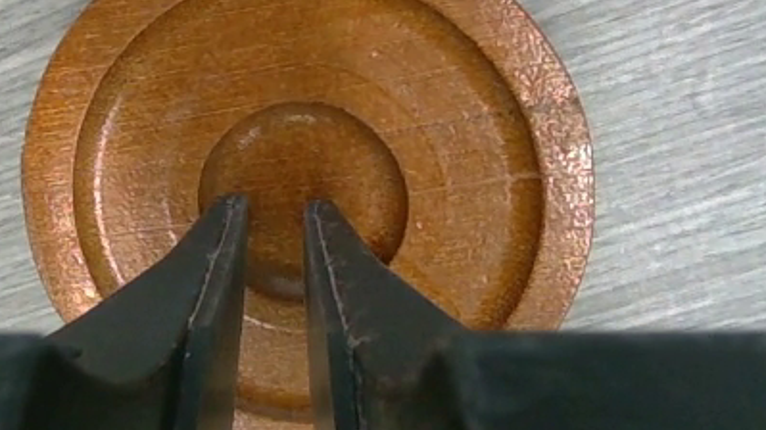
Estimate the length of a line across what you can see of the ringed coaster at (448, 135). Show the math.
True size ≈ 10.7 cm
Edge pixels: (50, 300), (544, 38)
Size in the image = √((544 - 50)² + (300 - 38)²) = 559 px
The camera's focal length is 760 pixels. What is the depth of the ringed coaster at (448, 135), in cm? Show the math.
Distance from the camera = focal length · true size / size in the image = 760 · 10.7 / 559 = 14.5 cm
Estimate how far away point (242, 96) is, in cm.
14.2
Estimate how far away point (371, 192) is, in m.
0.146
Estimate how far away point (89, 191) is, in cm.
14.8
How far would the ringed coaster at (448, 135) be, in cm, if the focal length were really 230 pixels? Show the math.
Distance from the camera = focal length · true size / size in the image = 230 · 10.7 / 559 = 4.4 cm
